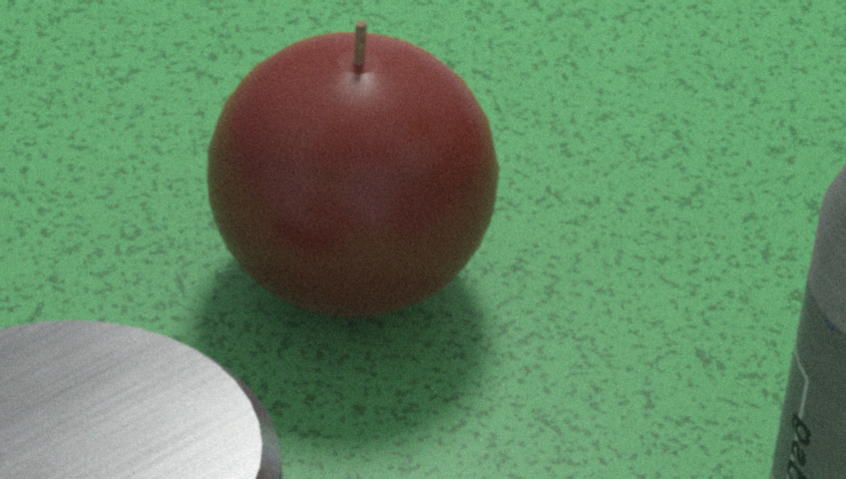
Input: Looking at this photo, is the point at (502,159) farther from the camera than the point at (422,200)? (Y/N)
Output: Y
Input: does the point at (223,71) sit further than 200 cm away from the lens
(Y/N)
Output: N
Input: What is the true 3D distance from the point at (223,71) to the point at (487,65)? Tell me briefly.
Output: Just about 7.0 cm.
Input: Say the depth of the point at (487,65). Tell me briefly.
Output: Roughly 70.9 cm.
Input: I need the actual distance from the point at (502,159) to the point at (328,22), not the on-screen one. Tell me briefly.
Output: Looks like 7.5 cm.
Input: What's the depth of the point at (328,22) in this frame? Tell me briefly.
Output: It's roughly 72.1 cm from the lens.
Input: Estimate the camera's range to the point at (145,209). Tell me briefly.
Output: 64.9 cm or so.
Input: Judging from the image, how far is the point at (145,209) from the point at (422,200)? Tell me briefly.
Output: roughly 9.3 cm
